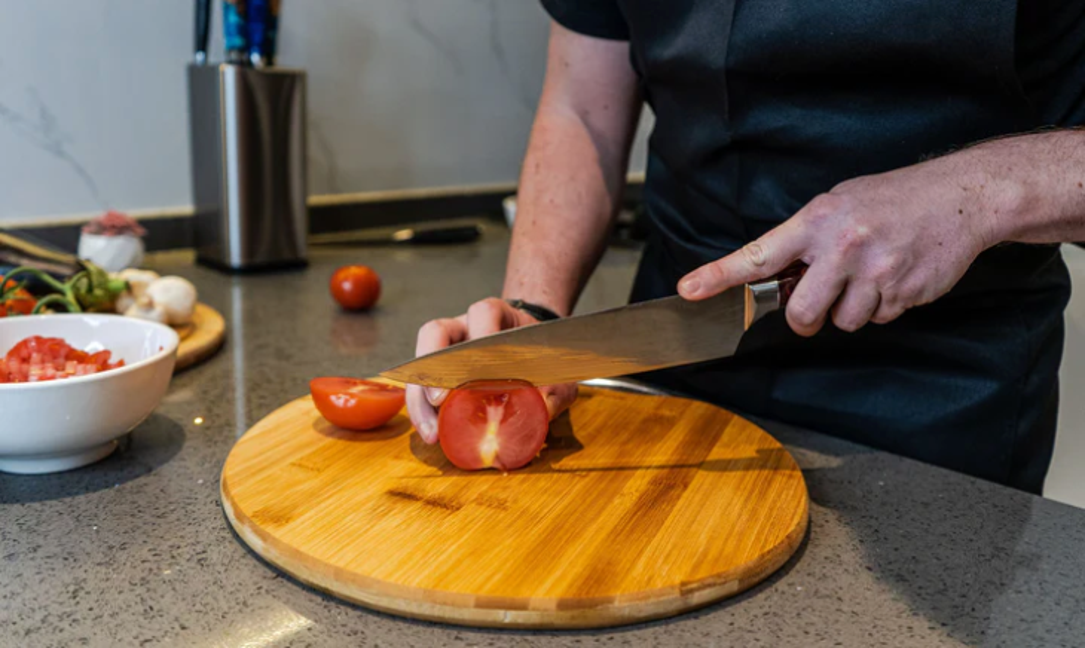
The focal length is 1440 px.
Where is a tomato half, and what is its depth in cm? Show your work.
Position in the image: (494, 424)
Endpoints: (439, 433), (549, 416)
Size in pixels = √((549 - 439)² + (433 - 416)²) = 111 px
Physical size ≈ 6.5 cm
Distance from the camera = focal length × physical size / size in pixels = 1440 × 6.5 / 111 = 84.3 cm
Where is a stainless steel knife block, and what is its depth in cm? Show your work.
Position in the image: (248, 167)
Endpoints: (243, 67), (253, 269)
Size in pixels = √((253 - 243)² + (269 - 67)²) = 202 px
Physical size ≈ 19.3 cm
Distance from the camera = focal length × physical size / size in pixels = 1440 × 19.3 / 202 = 137.6 cm
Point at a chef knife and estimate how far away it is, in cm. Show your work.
Position in the image: (608, 339)
Endpoints: (382, 375), (786, 300)
Size in pixels = √((786 - 382)² + (375 - 300)²) = 411 px
Physical size ≈ 24.5 cm
Distance from the camera = focal length × physical size / size in pixels = 1440 × 24.5 / 411 = 85.8 cm
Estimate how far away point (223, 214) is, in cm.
137.4
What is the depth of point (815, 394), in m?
0.986
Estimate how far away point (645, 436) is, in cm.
89.4
